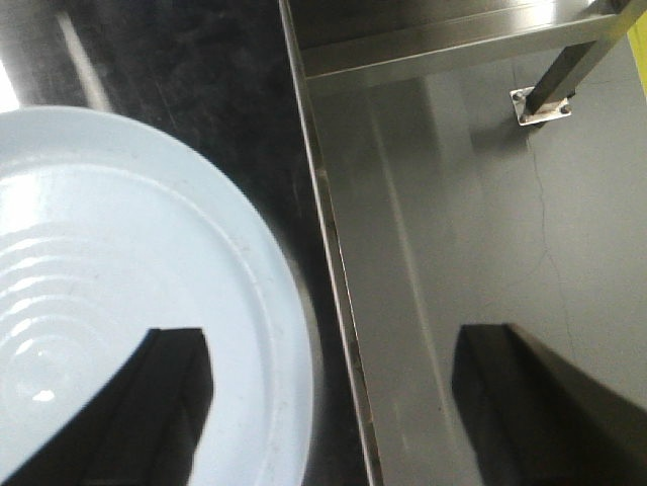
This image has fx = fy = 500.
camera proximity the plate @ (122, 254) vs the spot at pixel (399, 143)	The plate @ (122, 254).
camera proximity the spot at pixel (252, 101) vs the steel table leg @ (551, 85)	The spot at pixel (252, 101).
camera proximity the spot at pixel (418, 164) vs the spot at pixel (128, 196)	The spot at pixel (128, 196).
